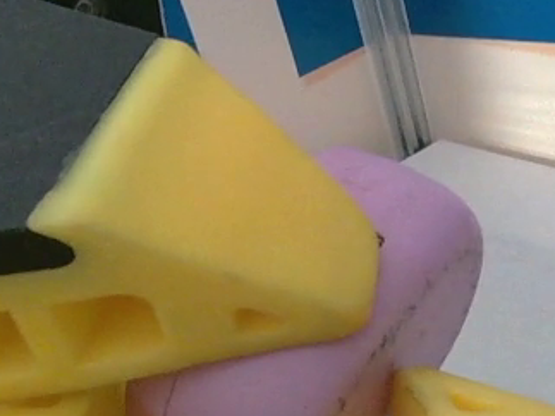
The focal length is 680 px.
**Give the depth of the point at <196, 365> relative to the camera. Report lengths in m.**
roughly 0.077 m

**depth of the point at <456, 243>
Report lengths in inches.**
roughly 3.7 in

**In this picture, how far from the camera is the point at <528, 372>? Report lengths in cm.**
roughly 47.1 cm

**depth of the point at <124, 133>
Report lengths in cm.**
roughly 6.6 cm

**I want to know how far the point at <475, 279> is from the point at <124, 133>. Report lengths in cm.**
roughly 6.0 cm

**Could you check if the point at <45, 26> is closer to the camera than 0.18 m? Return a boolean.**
true

